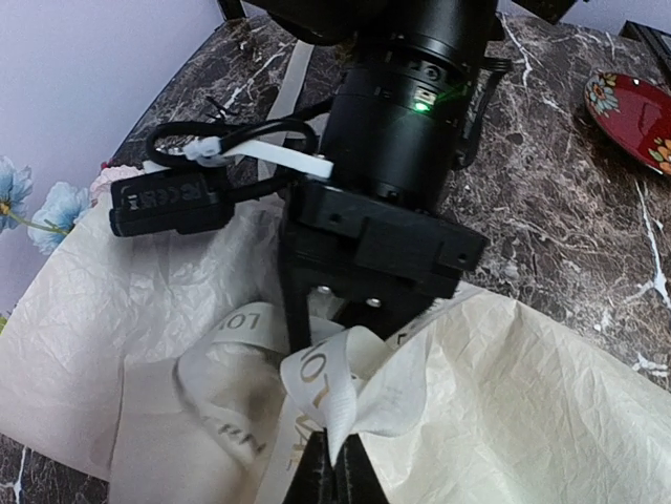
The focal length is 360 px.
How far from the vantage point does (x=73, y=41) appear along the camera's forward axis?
12.94 inches

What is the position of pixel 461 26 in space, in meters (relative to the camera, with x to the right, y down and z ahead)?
(0.052, -0.086, 0.112)

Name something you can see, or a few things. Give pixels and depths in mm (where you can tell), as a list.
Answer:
- paper [545,399]: 153 mm
- ribbon [315,391]

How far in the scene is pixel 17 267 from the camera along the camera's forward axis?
318mm

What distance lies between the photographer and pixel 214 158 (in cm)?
12.4

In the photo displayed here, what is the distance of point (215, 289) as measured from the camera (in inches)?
8.53

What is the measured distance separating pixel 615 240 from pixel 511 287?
10.6cm

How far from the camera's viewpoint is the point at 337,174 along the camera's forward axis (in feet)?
0.43

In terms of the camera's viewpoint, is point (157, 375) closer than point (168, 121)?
Yes

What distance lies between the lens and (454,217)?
26.0cm

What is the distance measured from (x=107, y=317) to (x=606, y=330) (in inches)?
12.95

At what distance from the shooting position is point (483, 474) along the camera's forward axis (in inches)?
5.98

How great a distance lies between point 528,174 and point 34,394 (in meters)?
0.39

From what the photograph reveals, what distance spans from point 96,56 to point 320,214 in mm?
482

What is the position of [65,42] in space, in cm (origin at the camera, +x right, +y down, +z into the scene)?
(-33.2, -26.8, 31.7)

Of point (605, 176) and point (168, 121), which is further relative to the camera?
point (168, 121)

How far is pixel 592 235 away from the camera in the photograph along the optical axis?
8.88 inches

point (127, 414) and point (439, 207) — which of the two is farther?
point (439, 207)
